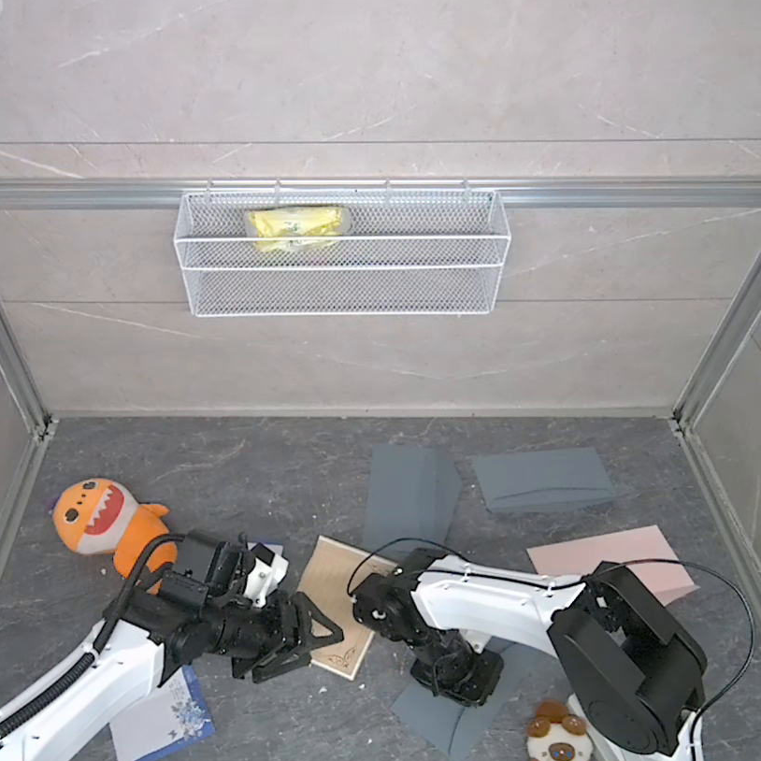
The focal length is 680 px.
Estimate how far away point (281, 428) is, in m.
1.218
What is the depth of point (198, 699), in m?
0.898
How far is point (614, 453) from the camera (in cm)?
118.2
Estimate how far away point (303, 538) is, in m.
1.067
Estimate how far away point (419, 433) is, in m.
1.213
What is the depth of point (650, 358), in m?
1.191
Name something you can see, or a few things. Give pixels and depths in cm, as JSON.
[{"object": "brown white bear plush", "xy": [561, 746], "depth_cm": 82.9}]
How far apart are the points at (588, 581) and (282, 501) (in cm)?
62.3
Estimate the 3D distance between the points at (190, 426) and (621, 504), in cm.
74.8
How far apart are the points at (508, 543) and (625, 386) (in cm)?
41.0
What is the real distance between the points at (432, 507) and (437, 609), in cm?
43.5
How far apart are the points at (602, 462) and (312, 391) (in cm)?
51.9
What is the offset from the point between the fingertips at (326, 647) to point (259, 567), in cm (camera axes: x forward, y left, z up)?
-1.1, 7.8, 9.5
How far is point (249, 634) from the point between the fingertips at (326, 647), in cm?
12.5
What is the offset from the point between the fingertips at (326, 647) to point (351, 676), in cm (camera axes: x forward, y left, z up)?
11.5, -3.2, -6.8
